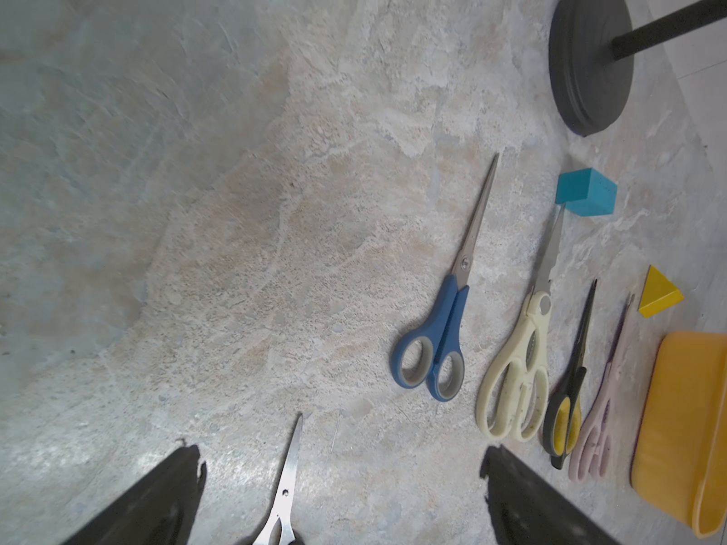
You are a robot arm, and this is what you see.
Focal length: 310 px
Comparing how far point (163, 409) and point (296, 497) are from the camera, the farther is point (296, 497).
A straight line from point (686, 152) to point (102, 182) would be 628 millimeters long.
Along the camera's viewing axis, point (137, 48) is 119 millimeters out.
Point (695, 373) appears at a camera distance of 393 millimeters.
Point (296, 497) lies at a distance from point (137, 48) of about 213 millimeters.
